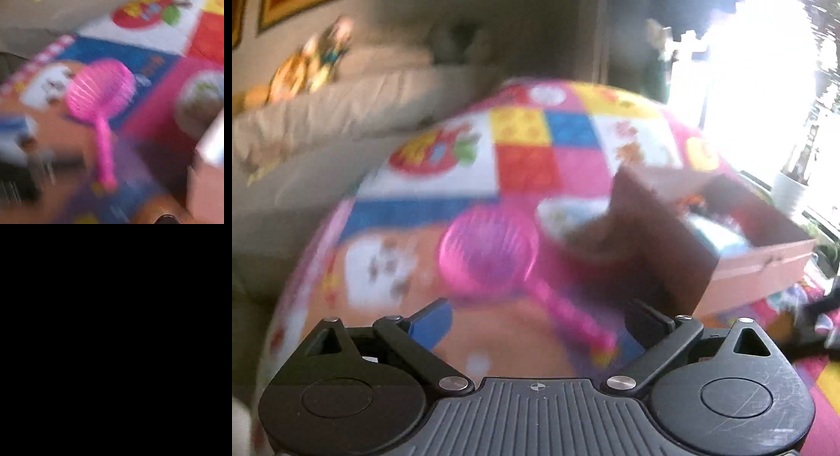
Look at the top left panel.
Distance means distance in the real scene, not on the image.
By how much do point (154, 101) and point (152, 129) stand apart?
0.053 metres

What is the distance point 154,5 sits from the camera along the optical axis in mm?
514

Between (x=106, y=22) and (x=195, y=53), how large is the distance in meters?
0.180

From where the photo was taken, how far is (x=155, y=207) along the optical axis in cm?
24.2

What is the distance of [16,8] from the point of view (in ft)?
4.349

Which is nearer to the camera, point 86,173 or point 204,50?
point 86,173

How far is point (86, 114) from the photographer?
33.8 centimetres

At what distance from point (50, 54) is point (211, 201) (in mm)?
392

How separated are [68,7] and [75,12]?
80 millimetres

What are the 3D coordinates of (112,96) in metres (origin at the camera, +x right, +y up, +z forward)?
(0.001, 0.018, 0.357)

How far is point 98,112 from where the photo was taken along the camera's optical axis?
0.334 meters

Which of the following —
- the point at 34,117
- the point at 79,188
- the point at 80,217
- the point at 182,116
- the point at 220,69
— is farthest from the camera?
the point at 220,69

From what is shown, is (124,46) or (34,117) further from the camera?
(124,46)

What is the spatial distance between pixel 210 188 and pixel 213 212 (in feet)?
0.087

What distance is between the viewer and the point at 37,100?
40.0 cm

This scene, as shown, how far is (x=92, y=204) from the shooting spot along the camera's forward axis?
0.840ft

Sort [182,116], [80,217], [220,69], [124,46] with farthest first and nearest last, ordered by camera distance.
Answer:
[124,46] > [220,69] > [182,116] > [80,217]

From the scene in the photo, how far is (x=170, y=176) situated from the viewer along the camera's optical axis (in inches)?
10.51

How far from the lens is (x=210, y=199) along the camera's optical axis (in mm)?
200

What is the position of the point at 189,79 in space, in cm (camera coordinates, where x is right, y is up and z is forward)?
(10.4, 4.7, 39.8)

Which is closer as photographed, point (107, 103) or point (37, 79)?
point (107, 103)

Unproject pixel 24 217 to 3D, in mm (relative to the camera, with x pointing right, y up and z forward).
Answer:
(-84, -93, 255)

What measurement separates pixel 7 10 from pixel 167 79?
121.6 centimetres
